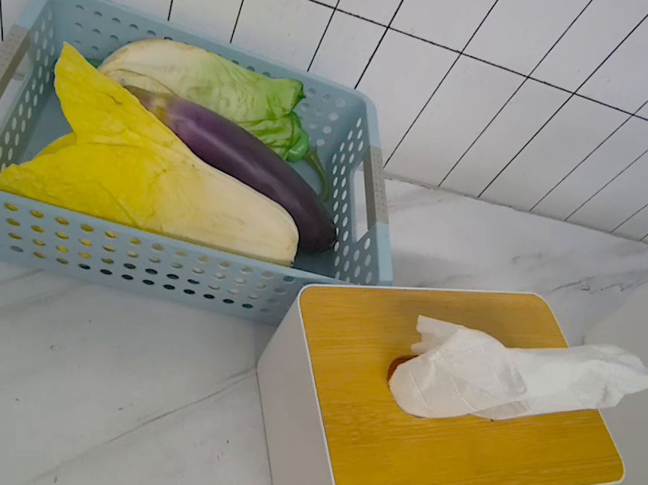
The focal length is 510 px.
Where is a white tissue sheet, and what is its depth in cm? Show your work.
Pixel: (464, 377)
Endpoints: (403, 363), (621, 397)
Size in the image = √((621 − 403)² + (397 − 363)²) = 221 px
Physical size ≈ 11.8 cm
Distance from the camera = focal length × physical size / size in the image = 510 × 11.8 / 221 = 27.2 cm
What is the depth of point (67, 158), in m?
0.295
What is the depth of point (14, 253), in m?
0.342
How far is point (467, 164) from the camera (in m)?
0.570
